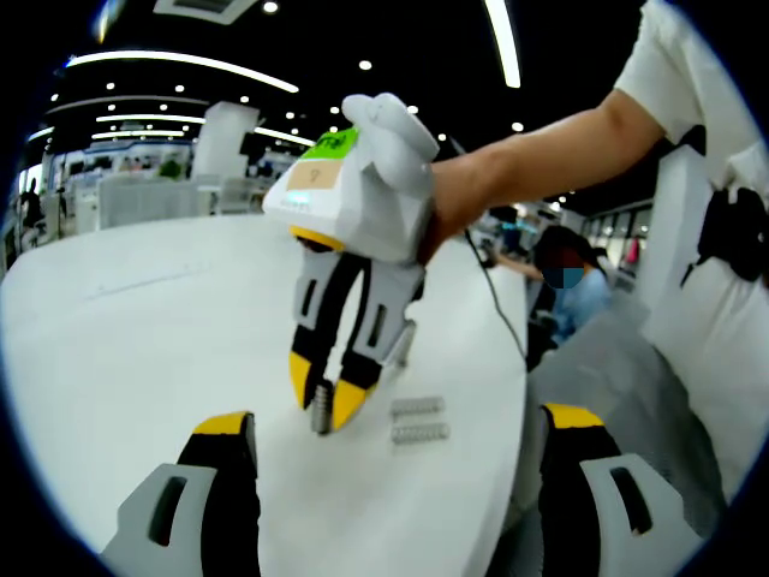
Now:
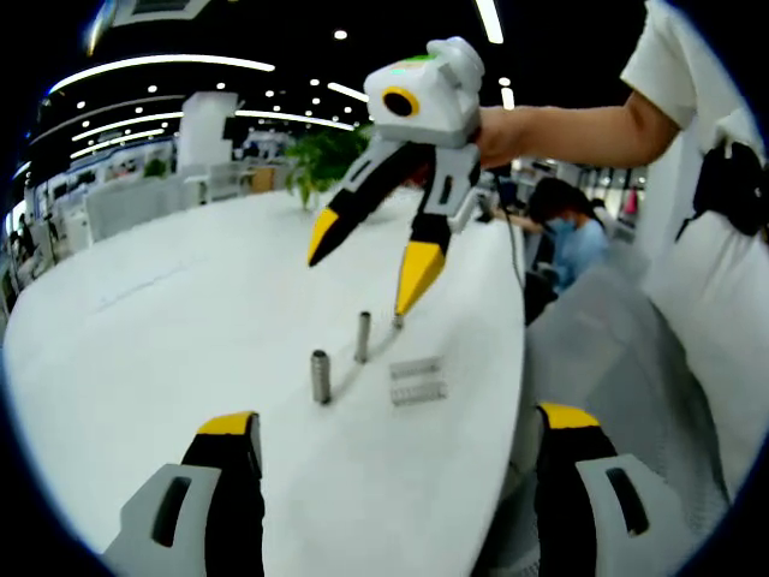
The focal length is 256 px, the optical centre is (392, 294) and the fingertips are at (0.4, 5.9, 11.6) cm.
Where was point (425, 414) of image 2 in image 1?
[426, 453]
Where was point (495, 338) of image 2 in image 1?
[497, 382]
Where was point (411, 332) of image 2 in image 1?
[415, 370]
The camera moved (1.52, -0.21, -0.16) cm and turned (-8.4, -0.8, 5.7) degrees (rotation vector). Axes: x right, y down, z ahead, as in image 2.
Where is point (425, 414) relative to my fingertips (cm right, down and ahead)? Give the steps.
Same point in image 1: (426, 453)
Lens distortion: too large to triangulate
Estimated depth: about 21.1 cm
Right of the camera: about 3.0 cm
Down from the camera: about 10.9 cm
From the fingertips = (right, down, depth) - fingertips = (3.0, 10.9, 21.1) - (0.4, 5.9, 11.6) = (2.6, 5.0, 9.5) cm
Is that point where the fingertips would close? no
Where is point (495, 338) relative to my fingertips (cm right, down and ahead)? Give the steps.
Same point in image 1: (497, 382)
Lens distortion: small
With the camera's turn undone = (497, 382) rotated by (8.4, 0.8, -5.7) degrees = (504, 332)
Shift in x = 504 - 495 = 9 px, too small to triangulate
Estimated depth: about 33.0 cm
Right of the camera: about 14.2 cm
Down from the camera: about 6.1 cm
From the fingertips = (right, down, depth) - fingertips = (14.2, 6.1, 33.0) - (0.4, 5.9, 11.6) = (13.8, 0.2, 21.4) cm
Is that point where the fingertips would close? no
